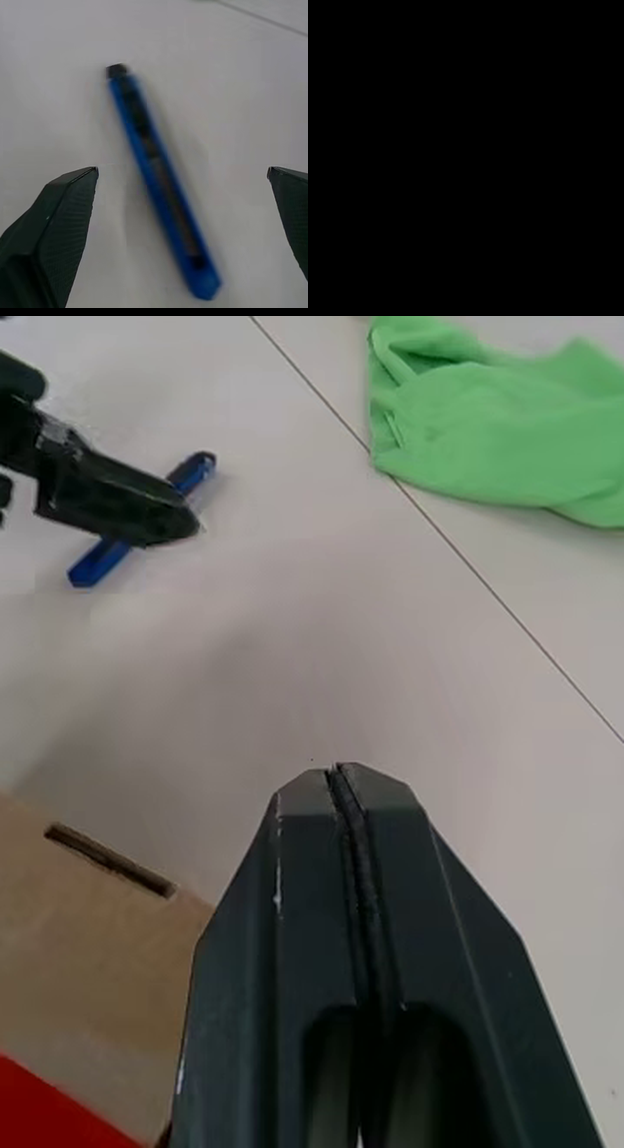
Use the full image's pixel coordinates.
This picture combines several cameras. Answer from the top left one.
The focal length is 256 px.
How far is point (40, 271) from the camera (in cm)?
5.8
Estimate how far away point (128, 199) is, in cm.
12.6
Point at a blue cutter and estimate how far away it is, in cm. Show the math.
Pixel: (157, 173)
Endpoints: (146, 188), (176, 176)
Apparent span = √((176 − 146)² + (188 − 176)²) = 32 px
Physical span ≈ 1.6 cm
Distance = focal length × physical span / apparent span = 256 × 1.6 / 32 = 12.8 cm
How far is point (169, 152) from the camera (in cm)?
14.0
